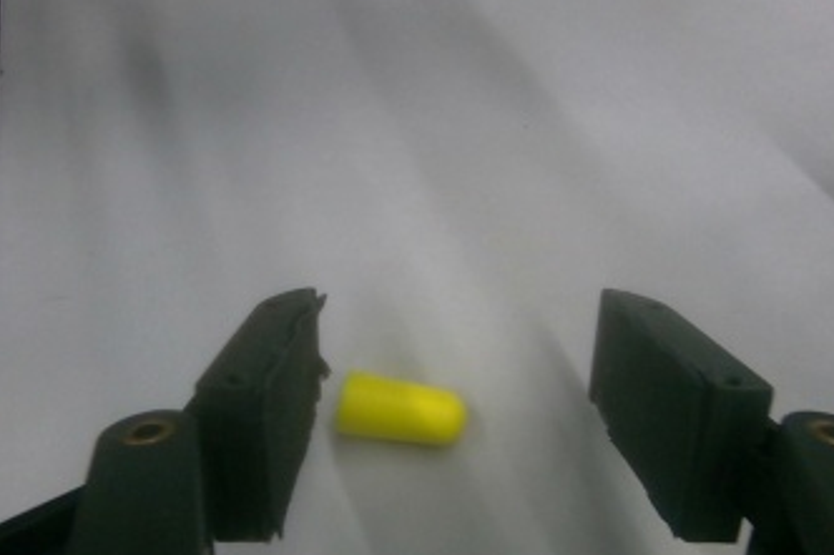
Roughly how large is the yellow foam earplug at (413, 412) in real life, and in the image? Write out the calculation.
Physical span ~ 2.4 cm
Edges: (342, 401), (463, 421)
Apparent span = sqrt((463 - 342)**2 + (421 - 401)**2) = 123 px
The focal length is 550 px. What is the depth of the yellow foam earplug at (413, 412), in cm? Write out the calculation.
Distance = focal length * physical span / apparent span = 550 * 2.4 / 123 = 10.7 cm
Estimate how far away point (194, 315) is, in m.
0.128
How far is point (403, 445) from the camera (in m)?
0.111
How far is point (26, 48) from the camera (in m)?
0.183
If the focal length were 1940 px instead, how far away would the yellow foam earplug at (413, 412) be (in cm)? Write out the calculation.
Distance = focal length * physical span / apparent span = 1940 * 2.4 / 123 = 37.9 cm
